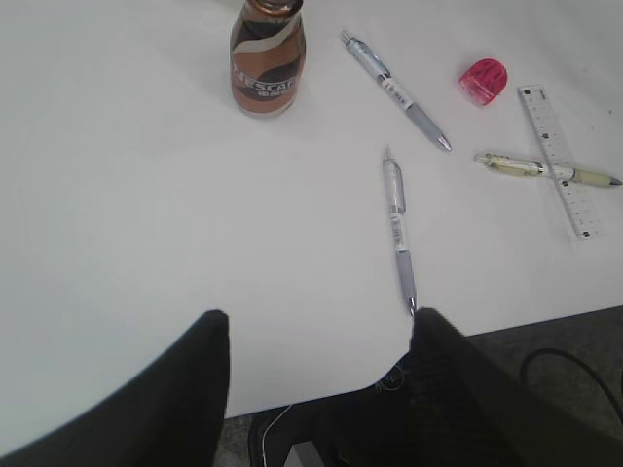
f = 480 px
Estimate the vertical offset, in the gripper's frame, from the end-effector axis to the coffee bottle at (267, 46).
up: 2.5 in
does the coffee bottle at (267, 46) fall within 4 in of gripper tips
no
